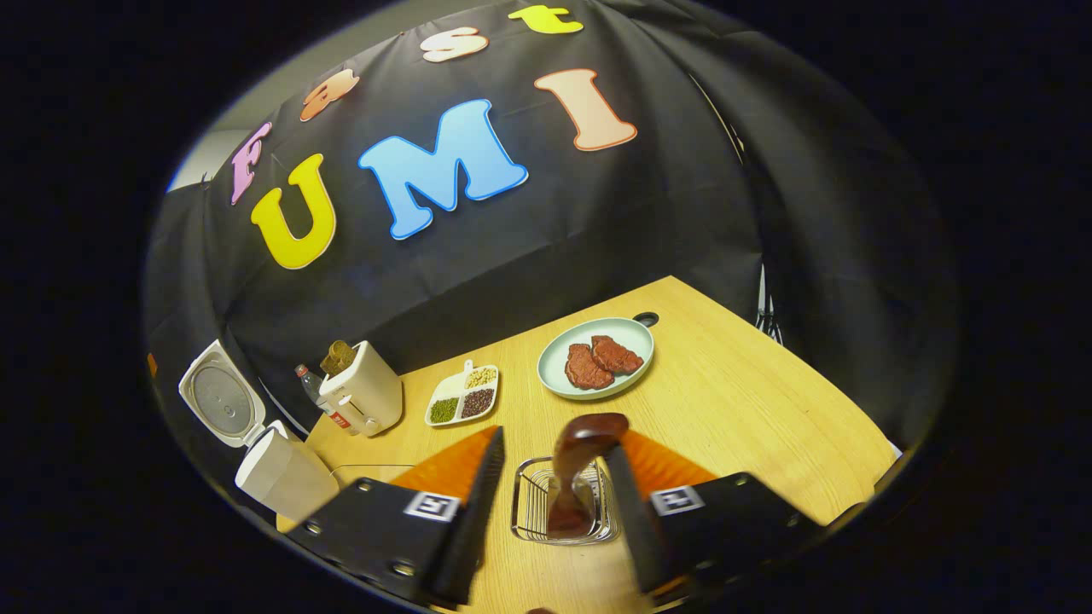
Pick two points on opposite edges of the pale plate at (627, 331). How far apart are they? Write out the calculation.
Actual size ≈ 20.5 cm
Edge pixels: (539, 378), (653, 340)
Size in pixels = sqrt((653 - 539)^2 + (378 - 340)^2) = 120 px
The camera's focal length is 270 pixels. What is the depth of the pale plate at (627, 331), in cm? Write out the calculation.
Depth = focal length * actual size / size in pixels = 270 * 20.5 / 120 = 46.1 cm
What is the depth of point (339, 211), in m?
0.515
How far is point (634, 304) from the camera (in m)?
0.591
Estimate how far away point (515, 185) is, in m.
0.559
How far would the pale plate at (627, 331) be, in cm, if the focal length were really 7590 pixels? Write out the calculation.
Depth = focal length * actual size / size in pixels = 7590 * 20.5 / 120 = 1296.6 cm
